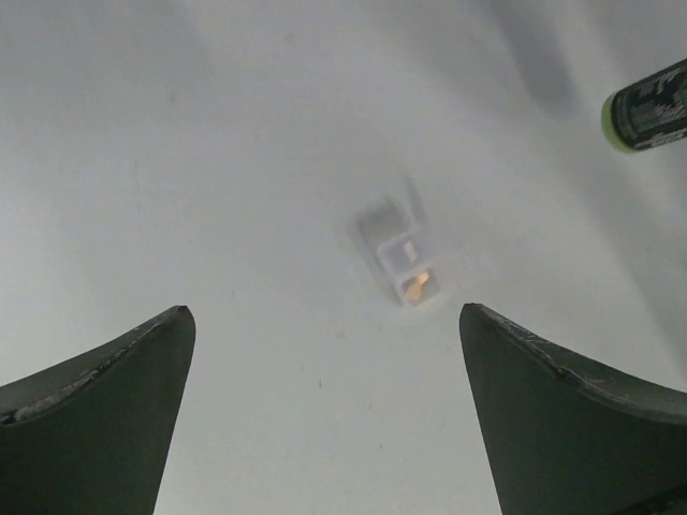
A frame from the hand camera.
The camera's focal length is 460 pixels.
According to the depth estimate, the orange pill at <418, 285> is 35.0 cm from the camera.
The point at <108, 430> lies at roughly 9.2 cm from the camera.
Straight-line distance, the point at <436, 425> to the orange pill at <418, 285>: 10.4 cm.
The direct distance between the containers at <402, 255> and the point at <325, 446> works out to 14.5 cm.
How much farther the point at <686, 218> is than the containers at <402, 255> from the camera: 8.6 cm.
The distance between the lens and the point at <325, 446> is 32.2 cm.
